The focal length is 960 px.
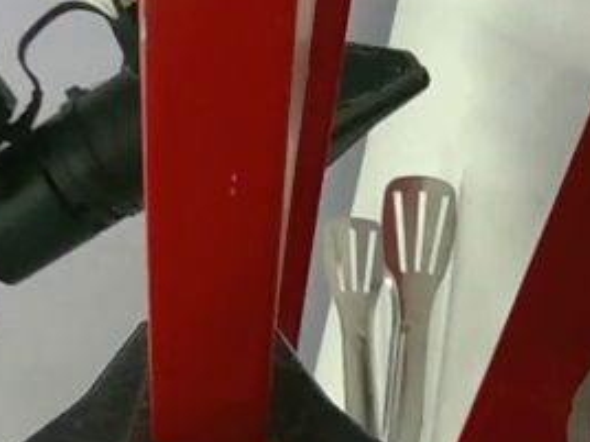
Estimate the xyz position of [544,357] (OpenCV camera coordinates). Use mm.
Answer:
(89, 49, 349)

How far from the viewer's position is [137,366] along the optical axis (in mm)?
119

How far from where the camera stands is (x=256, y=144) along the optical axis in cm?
7.8

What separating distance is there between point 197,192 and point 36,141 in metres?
0.35

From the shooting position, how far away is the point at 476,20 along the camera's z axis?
0.55 m

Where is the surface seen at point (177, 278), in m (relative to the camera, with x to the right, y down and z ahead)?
(-0.011, 0.005, 0.084)

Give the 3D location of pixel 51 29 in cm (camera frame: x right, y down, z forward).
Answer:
(-18.6, -14.6, 71.6)

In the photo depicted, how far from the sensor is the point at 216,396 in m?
0.09

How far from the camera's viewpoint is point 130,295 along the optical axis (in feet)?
2.66

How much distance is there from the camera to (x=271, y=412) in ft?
0.34

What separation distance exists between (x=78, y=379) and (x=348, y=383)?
30.1 centimetres

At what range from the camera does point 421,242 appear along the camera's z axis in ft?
1.79

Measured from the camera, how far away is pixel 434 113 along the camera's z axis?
606 millimetres

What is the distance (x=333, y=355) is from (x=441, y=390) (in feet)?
0.74

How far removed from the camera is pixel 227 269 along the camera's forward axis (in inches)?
3.31
